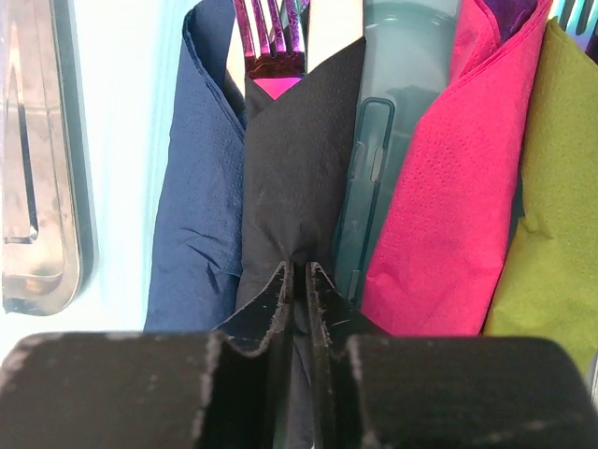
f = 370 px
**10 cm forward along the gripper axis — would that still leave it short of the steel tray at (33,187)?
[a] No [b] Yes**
a

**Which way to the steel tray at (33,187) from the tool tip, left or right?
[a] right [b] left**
b

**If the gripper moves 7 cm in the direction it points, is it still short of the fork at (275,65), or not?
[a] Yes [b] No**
b

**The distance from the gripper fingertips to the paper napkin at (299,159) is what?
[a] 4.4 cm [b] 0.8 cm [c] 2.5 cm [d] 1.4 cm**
a

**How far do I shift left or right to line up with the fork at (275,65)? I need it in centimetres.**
left: 0.9 cm

